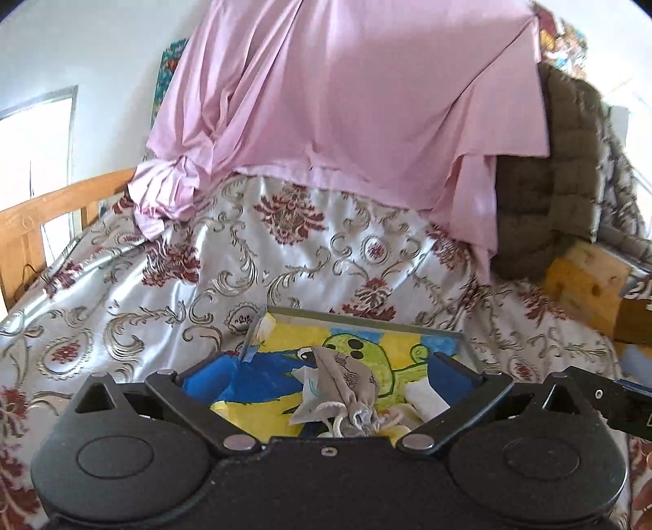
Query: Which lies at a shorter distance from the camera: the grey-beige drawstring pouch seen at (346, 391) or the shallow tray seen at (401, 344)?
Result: grey-beige drawstring pouch
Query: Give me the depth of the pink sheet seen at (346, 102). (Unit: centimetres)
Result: 85.7
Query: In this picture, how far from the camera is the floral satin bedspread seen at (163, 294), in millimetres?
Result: 412
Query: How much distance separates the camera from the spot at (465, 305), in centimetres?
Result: 61.7
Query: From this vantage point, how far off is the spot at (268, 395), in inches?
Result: 14.4
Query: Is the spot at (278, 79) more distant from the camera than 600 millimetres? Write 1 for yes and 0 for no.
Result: 1
